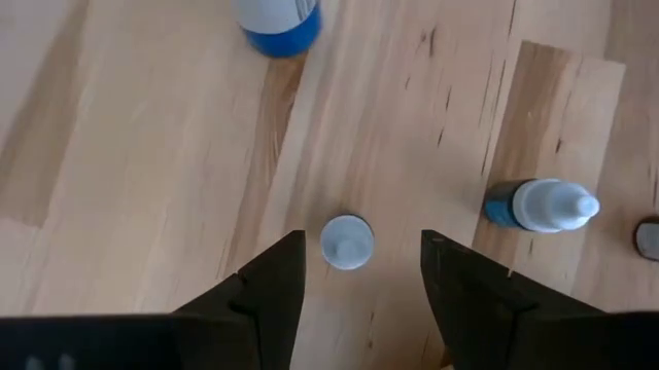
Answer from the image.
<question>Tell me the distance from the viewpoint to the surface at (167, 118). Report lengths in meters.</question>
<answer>0.144 m.</answer>
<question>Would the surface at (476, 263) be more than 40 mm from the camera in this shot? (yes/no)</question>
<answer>Yes.</answer>
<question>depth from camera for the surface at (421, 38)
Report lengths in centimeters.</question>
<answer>14.3 cm.</answer>
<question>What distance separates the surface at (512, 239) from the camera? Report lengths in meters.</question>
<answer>0.137 m.</answer>
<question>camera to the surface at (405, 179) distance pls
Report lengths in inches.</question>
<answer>5.5 in.</answer>
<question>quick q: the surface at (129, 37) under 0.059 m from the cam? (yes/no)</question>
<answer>No.</answer>
